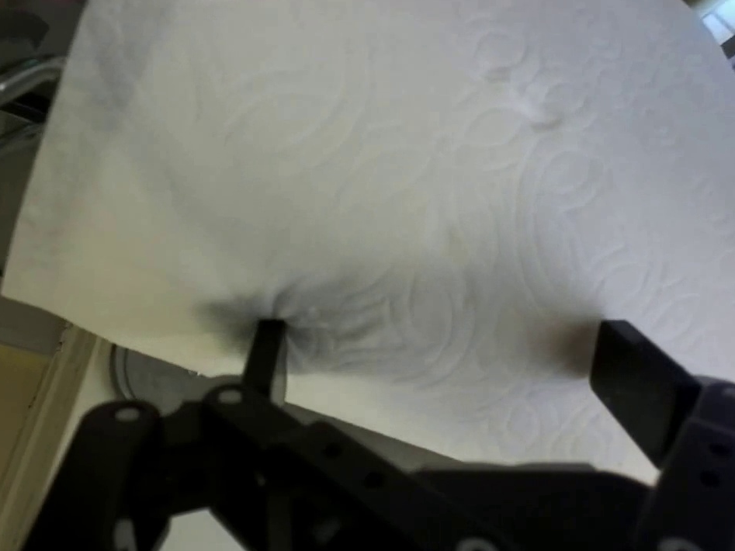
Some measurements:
how far away is point [136, 335] from the embossed sheet at [413, 150]
Give it in cm. Roughly is fine.

9 centimetres

Estimate the real-world distance between point [375, 185] and point [538, 344]. Give it in cm. Roughly is fine.

6 centimetres

Check: the embossed sheet at [413, 150] nearer than 6 centimetres to camera? (yes/no)

no

